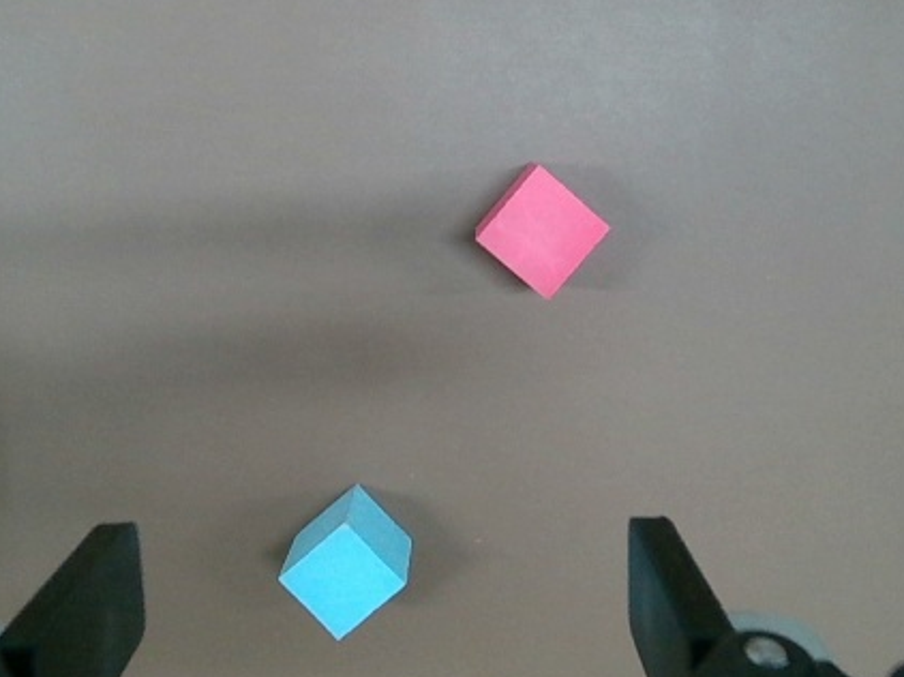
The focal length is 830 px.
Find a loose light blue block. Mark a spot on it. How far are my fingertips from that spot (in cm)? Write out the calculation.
Where the fingertips would meet: pixel (387, 530), depth ≈ 16.4 cm
Loose light blue block: pixel (345, 560), depth ≈ 53.6 cm
Ahead = object depth − fingertip depth = 53.6 − 16.4 = 37.2 cm
Right of the fingertips ≈ -5.2 cm
Down from the fingertips ≈ 15.5 cm
Distance = √(ahead² + right² + down²) = √(37.2² + (-5.2)² + 15.5²) = 40.6 cm
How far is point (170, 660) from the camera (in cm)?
60.9
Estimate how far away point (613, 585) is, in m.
0.589
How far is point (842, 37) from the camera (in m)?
0.539
